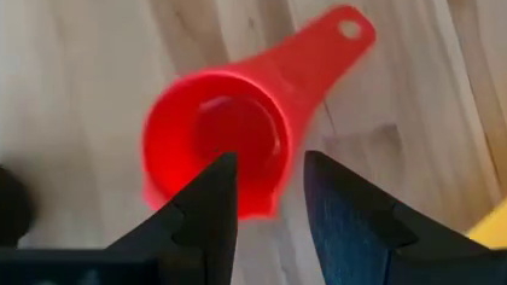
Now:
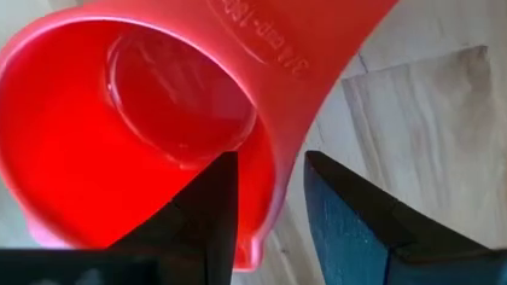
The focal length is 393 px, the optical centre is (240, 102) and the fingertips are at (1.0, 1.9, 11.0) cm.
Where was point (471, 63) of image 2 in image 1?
[390, 135]
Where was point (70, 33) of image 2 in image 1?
[202, 82]
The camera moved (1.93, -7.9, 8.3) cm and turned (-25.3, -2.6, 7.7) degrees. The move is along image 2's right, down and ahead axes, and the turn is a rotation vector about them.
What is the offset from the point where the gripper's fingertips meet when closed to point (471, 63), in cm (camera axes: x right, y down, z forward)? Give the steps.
Same point in image 1: (390, 135)
Lens distortion: small
Corrected for the turn = (390, 135) rotated by (25.3, 2.6, -7.7) degrees = (414, -70)
Parallax in y = -70 - 63 = -133 px
Pixels from centre = -70 - 102 = -172 px
Depth = (focal length * move down - pixels from centre * move ahead) / parallax = (393 * (-7.9) - (-172) * 8.3) / (-133) = (-3104.7 - (-1427.6)) / (-133) = -1677.1 / (-133) = 12.6 cm
Right of the camera = (x - centre x) * depth / focal length = (471 - 240) * 12.6 / 393 = 7.4 cm
Down from the camera = (y - centre y) * depth / focal length = (63 - 102) * 12.6 / 393 = -1.3 cm
From the fingertips = (right, down, depth) - fingertips = (7.4, -1.3, 12.6) - (1.0, 1.9, 11.0) = (6.4, -3.2, 1.6) cm
Between the fingers? no
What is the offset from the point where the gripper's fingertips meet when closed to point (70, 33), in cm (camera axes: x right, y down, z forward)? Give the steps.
Same point in image 1: (202, 82)
Lens distortion: small
Corrected for the turn = (202, 82) rotated by (25.3, 2.6, -7.7) degrees = (201, -103)
Parallax in y = -103 - 33 = -136 px
Pixels from centre = -103 - 102 = -205 px
Depth = (focal length * move down - pixels from centre * move ahead) / parallax = (393 * (-7.9) - (-205) * 8.3) / (-136) = (-3104.7 - (-1701.5)) / (-136) = -1403.2 / (-136) = 10.3 cm
Right of the camera = (x - centre x) * depth / focal length = (70 - 240) * 10.3 / 393 = -4.5 cm
Down from the camera = (y - centre y) * depth / focal length = (33 - 102) * 10.3 / 393 = -1.8 cm
From the fingertips = (right, down, depth) - fingertips = (-4.5, -1.8, 10.3) - (1.0, 1.9, 11.0) = (-5.5, -3.7, -0.7) cm
Between the fingers? no
